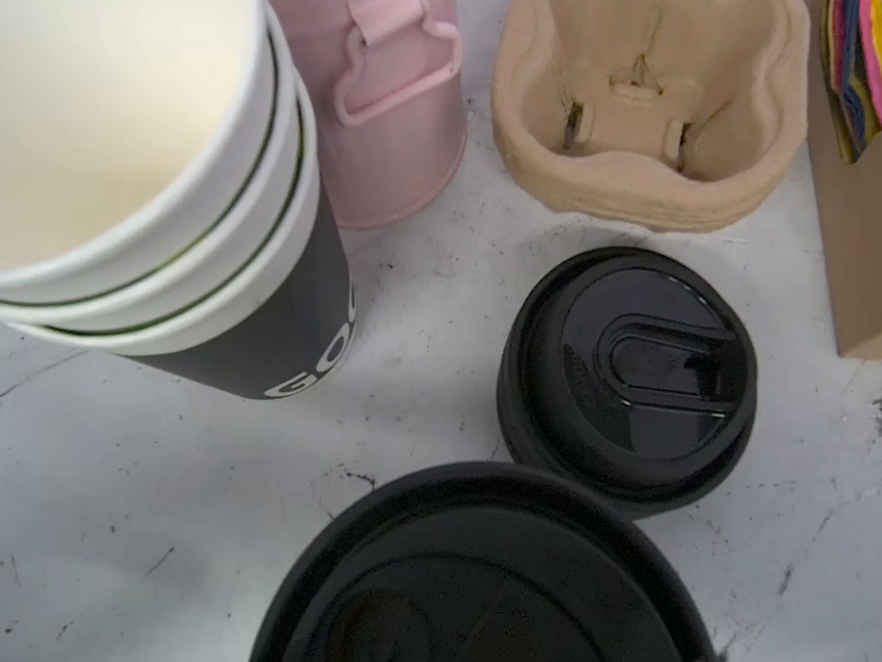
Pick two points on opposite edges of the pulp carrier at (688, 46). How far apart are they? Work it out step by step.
Physical size ~ 10.4 cm
Edges: (502, 32), (807, 55)
Size in pixels = sqrt((807 - 502)**2 + (55 - 32)**2) = 306 px
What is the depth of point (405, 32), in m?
0.169
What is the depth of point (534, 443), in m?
0.191
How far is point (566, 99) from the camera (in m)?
0.234
